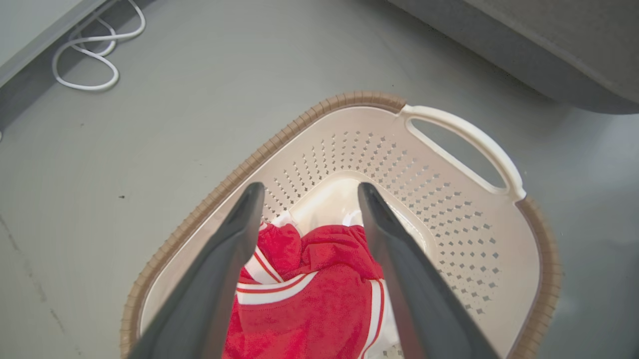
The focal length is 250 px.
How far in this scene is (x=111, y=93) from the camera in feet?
1.313

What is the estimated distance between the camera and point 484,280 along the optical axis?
8.50 inches

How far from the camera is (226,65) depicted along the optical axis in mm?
414

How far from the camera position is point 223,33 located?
17.12 inches

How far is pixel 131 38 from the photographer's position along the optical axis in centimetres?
43.7

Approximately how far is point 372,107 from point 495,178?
23.9cm

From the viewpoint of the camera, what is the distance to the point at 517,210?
0.186 metres

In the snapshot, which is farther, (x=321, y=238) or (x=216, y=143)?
(x=216, y=143)

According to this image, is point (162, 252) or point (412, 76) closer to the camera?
point (162, 252)

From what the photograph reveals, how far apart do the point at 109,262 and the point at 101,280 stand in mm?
25

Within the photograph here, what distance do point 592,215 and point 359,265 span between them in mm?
346

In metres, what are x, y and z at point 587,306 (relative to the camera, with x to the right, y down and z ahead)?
(0.343, 0.172, 0.290)

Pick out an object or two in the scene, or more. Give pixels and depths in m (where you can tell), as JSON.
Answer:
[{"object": "red clothing", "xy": [310, 299], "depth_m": 0.230}, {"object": "basket", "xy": [280, 134], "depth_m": 0.201}, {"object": "white cable", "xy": [94, 65]}, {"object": "sofa", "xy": [549, 45], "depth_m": 0.258}]

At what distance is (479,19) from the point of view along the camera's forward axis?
297mm

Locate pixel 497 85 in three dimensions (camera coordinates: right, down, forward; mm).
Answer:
(288, -143, 387)

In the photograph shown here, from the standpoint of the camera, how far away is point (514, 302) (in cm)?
17.8

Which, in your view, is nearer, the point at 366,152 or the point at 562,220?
the point at 366,152

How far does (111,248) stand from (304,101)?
13.72 inches
